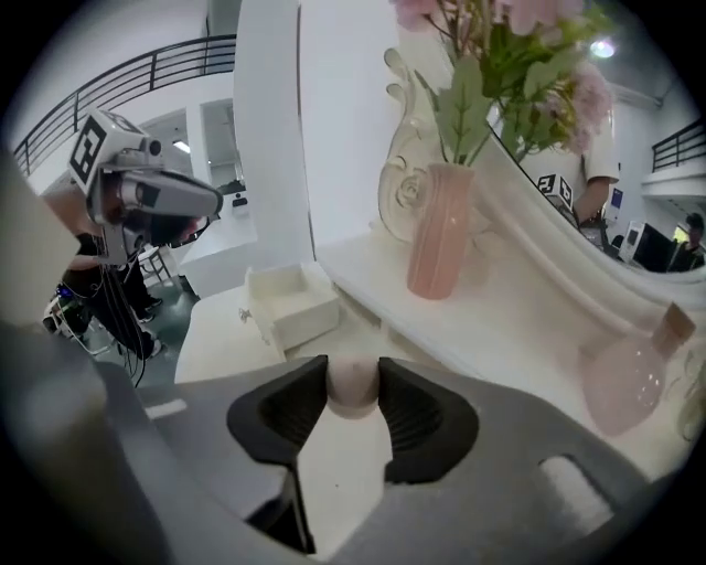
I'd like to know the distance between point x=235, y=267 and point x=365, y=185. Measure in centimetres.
Point x=365, y=185 lies at a distance from point x=235, y=267 of about 64.3 centimetres.
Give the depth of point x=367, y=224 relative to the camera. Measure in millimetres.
Seen from the camera, point x=367, y=224 lies at a depth of 402 millimetres.
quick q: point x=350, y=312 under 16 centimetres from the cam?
no
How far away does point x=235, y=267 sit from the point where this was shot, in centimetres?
The camera sees point x=235, y=267 at a depth of 64.8 centimetres.
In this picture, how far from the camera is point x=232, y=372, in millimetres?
The camera sees point x=232, y=372 at a depth of 181 millimetres.
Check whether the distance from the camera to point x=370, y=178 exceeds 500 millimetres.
no
